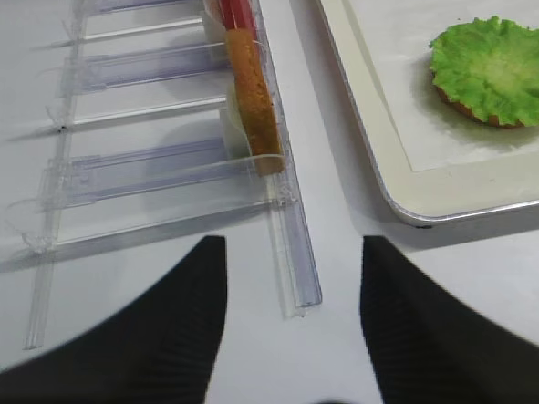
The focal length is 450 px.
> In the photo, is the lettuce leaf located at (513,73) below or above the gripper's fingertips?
The lettuce leaf located at (513,73) appears above the gripper's fingertips in the photo.
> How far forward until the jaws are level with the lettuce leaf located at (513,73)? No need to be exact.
Roughly 25 cm.
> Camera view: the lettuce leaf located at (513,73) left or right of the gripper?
Right, as far as I can tell.
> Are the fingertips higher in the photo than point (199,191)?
No.
